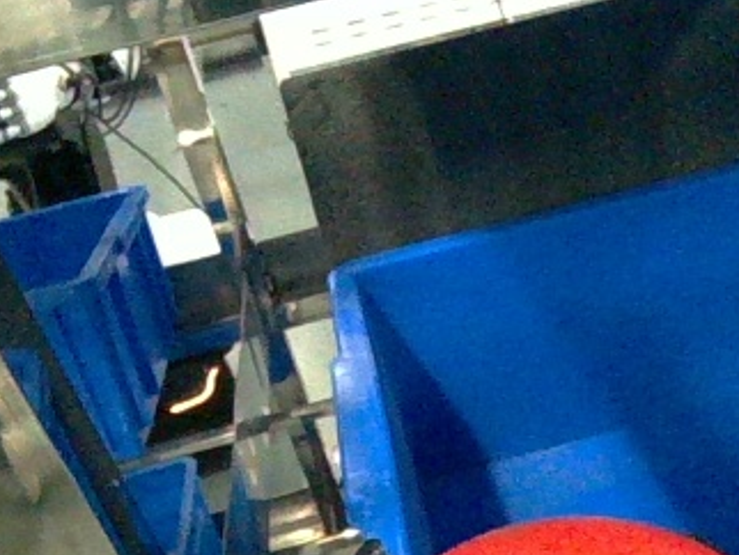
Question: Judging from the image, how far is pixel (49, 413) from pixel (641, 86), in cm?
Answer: approx. 39.7 cm

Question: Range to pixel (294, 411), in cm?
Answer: approx. 93.9 cm

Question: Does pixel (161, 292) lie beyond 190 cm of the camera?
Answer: no

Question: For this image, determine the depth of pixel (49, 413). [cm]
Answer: approx. 30.1 cm

